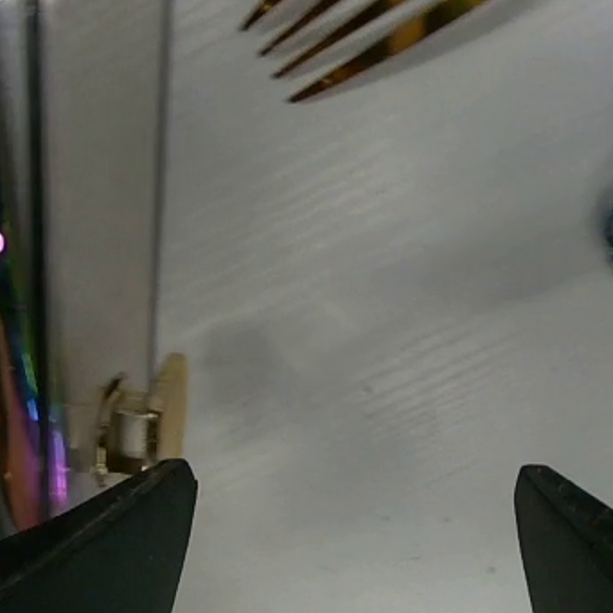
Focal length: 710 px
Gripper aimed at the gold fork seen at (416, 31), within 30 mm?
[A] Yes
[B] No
[B] No
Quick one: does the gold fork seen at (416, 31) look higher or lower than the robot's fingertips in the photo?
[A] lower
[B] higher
[B] higher
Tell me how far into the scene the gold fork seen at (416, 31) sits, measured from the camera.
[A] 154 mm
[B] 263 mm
[A] 154 mm
